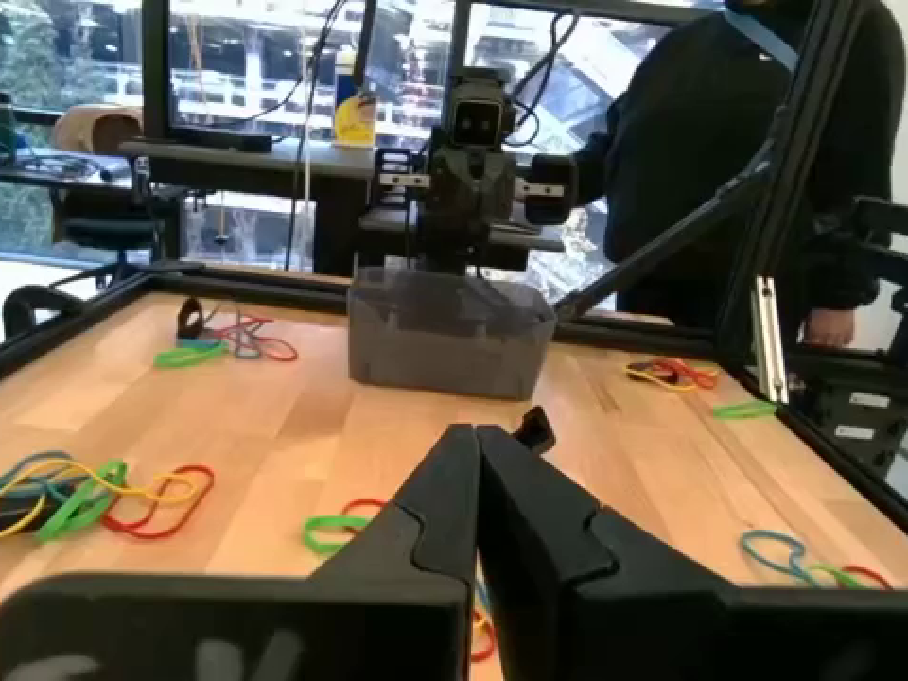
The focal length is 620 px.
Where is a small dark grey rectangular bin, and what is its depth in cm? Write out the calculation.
Location: (453, 333)
Edge pixels: (351, 323), (547, 344)
Span in the image = sqrt((547 - 351)**2 + (344 - 323)**2) = 197 px
Actual span ~ 17.9 cm
Depth = focal length * actual span / span in the image = 620 * 17.9 / 197 = 56.3 cm
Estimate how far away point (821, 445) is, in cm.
55.1
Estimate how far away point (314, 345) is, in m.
0.65
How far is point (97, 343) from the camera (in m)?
0.59
